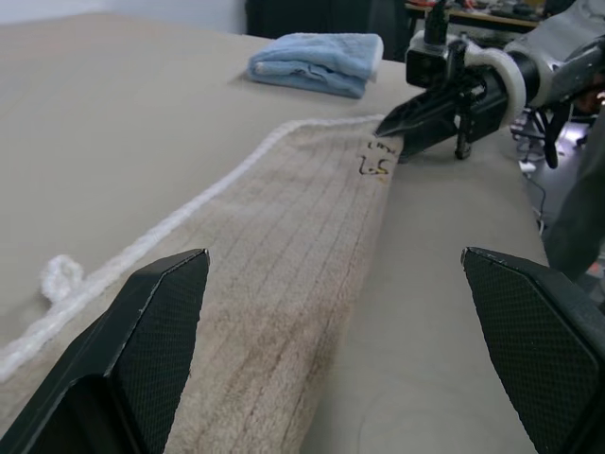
Which one is deeper in the image, the small light-blue towel seen at 335,63 or the long beige terry towel seen at 288,232?
small light-blue towel
real length of the small light-blue towel seen at 335,63? I need it in cm. A rough figure will do. Leave out the unit.
14
